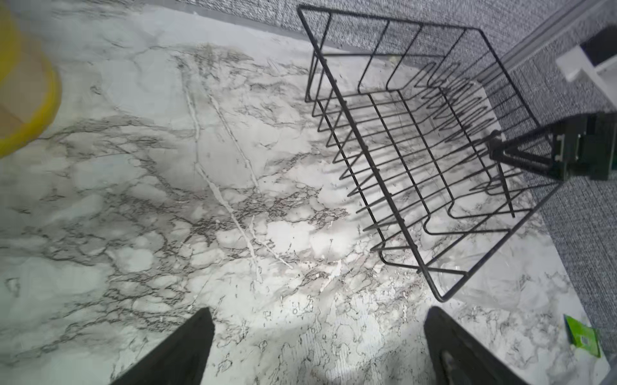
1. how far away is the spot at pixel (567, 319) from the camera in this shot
0.44 m.
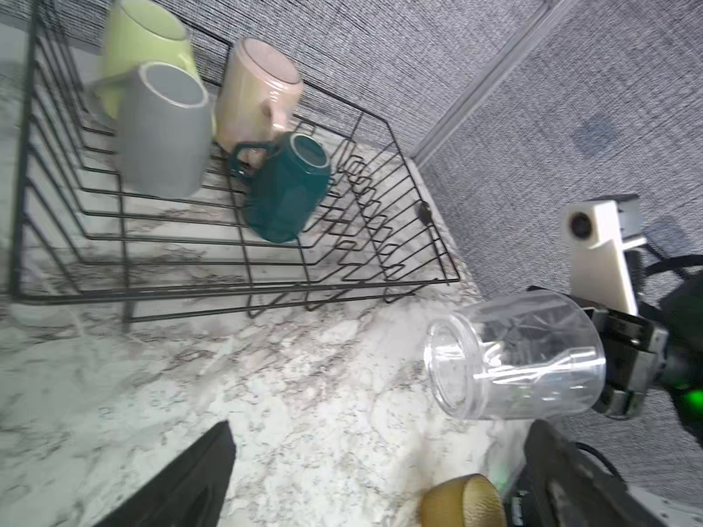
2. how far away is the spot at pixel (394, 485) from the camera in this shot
0.34 m.
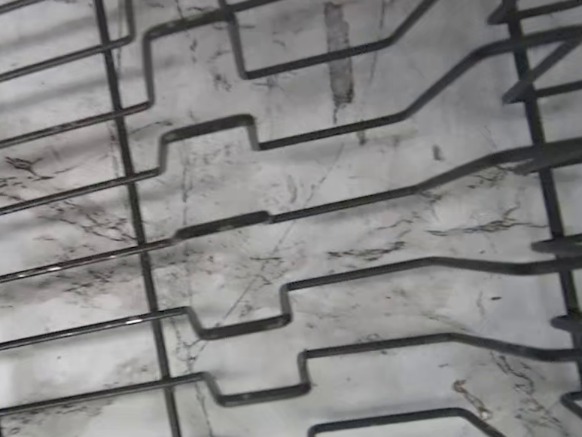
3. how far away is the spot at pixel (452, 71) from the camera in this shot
0.23 m.
